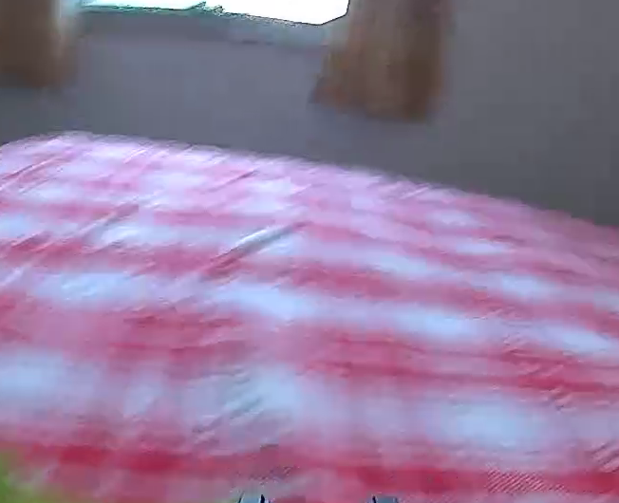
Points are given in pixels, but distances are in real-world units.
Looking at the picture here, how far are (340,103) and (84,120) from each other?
0.919m

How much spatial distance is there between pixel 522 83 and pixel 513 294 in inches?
61.55

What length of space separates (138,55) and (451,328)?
70.15 inches

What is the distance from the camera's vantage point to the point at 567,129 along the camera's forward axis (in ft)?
6.622

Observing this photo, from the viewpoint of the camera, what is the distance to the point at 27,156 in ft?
3.305

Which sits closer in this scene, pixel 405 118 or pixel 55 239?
pixel 55 239

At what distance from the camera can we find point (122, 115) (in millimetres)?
2012

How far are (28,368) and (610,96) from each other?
7.244ft

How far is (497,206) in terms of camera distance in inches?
49.37

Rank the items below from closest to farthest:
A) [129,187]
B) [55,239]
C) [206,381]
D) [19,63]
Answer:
[206,381]
[55,239]
[129,187]
[19,63]

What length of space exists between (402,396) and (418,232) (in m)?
0.487

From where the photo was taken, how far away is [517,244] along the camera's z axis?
91.8 cm

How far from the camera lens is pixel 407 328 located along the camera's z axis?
512 millimetres

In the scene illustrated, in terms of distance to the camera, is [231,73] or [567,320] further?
[231,73]

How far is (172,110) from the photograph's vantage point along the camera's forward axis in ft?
6.618

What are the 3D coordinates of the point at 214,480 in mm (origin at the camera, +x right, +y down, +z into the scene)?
(-50, 116, 280)

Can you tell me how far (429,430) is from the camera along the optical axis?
1.176ft

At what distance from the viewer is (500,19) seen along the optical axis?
1.906 metres

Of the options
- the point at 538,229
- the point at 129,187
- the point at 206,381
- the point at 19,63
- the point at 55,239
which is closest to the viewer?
the point at 206,381

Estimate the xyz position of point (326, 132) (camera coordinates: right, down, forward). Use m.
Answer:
(0.058, -0.425, 2.052)

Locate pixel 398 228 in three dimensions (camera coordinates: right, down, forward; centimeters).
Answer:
(13.1, -3.6, 86.2)

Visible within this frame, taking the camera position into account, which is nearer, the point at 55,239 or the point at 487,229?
the point at 55,239

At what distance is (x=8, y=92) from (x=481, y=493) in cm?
217.7
